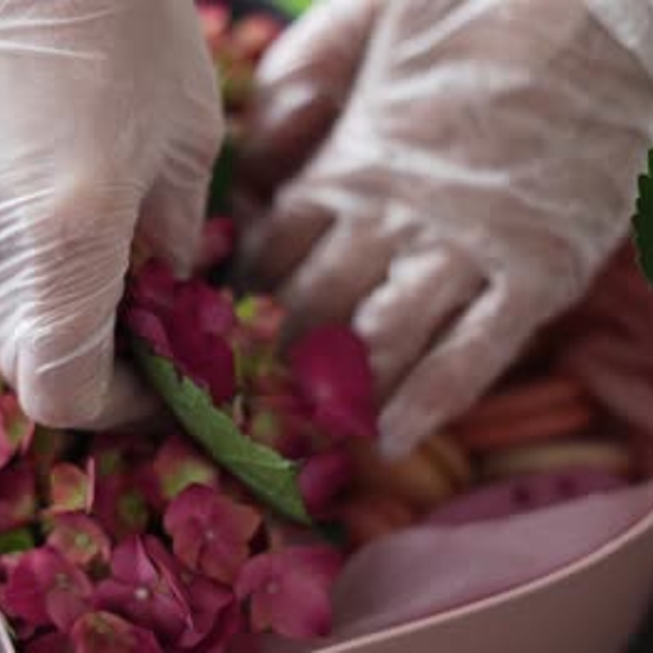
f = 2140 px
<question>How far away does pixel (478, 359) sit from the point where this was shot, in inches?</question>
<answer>22.2 in</answer>
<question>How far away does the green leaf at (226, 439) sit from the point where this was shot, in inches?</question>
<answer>20.1 in</answer>
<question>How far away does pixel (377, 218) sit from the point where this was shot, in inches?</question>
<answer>22.4 in</answer>
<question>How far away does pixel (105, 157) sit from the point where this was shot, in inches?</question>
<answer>19.5 in</answer>
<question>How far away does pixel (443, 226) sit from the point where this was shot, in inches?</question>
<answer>21.9 in</answer>
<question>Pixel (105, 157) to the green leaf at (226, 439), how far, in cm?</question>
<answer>7.3 cm</answer>
